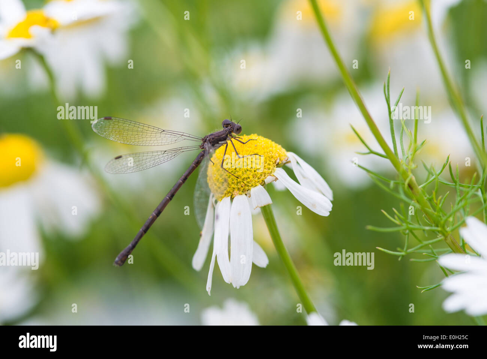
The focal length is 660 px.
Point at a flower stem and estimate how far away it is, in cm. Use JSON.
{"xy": [287, 258], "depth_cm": 11.6}
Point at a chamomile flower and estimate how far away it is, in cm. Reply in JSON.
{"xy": [246, 197], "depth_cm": 12.3}
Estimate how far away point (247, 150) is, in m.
0.126
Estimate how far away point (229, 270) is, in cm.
11.7
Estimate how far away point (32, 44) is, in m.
0.163
